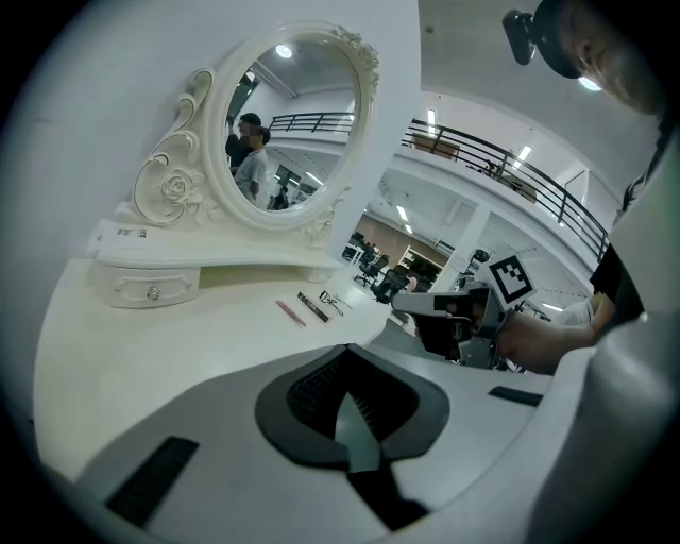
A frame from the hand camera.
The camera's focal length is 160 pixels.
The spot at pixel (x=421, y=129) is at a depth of 2.38m.
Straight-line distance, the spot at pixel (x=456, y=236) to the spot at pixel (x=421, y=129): 2.73m.
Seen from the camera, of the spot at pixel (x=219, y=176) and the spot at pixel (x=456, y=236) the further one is the spot at pixel (x=456, y=236).
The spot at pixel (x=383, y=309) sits 0.73m from the camera.
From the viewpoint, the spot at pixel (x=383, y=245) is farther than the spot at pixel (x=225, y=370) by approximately 4.33m.
